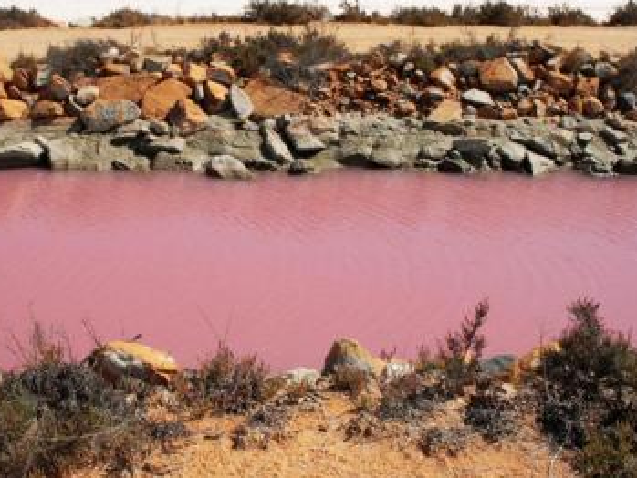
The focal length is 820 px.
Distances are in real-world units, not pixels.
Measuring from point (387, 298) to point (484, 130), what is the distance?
622 cm

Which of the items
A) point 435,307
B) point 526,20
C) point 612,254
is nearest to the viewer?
point 435,307

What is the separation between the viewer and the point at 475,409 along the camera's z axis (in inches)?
205

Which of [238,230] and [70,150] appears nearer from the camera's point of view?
[238,230]

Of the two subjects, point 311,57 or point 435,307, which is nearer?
point 435,307

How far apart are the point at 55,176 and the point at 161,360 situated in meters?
7.30

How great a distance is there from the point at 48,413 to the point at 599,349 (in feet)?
11.4

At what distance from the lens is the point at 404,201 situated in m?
11.4

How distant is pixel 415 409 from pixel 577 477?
1018 mm

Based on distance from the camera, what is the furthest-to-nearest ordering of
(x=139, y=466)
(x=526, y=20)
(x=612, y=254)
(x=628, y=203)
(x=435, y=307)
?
1. (x=526, y=20)
2. (x=628, y=203)
3. (x=612, y=254)
4. (x=435, y=307)
5. (x=139, y=466)

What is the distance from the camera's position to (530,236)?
10209mm

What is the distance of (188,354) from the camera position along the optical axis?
23.1 feet

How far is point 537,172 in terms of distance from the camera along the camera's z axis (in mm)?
12779

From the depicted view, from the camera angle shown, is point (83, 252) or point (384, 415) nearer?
point (384, 415)

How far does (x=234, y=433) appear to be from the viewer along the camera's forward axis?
505 centimetres

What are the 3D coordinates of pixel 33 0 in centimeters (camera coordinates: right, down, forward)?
(-1007, -843, 2804)

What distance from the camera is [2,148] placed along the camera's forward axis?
1237 centimetres

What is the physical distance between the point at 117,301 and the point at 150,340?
90 centimetres

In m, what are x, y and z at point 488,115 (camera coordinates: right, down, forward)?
(2.89, -2.11, 14.15)

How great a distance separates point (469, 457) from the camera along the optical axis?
4.87 m

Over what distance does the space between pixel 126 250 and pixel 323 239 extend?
7.65 ft

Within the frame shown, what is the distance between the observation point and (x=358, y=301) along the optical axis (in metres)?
8.19

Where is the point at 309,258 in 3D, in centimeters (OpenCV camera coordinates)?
(-11, 21, 927)
